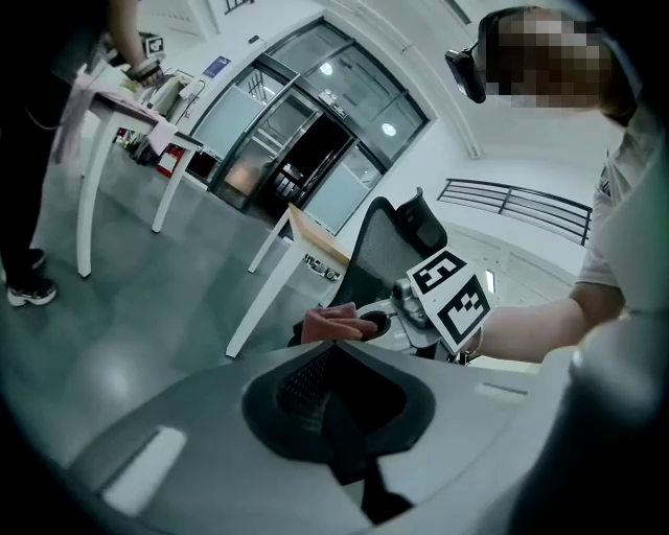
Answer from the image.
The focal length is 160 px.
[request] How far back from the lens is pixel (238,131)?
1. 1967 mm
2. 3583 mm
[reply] 1
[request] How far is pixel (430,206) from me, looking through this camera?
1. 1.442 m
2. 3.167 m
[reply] 2
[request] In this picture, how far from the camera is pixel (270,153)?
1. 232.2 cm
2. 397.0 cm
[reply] 1
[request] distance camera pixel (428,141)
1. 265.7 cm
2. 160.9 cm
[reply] 1
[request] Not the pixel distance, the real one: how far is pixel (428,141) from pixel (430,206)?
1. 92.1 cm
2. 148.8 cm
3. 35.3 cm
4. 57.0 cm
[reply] 2
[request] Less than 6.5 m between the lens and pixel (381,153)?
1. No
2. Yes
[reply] 2
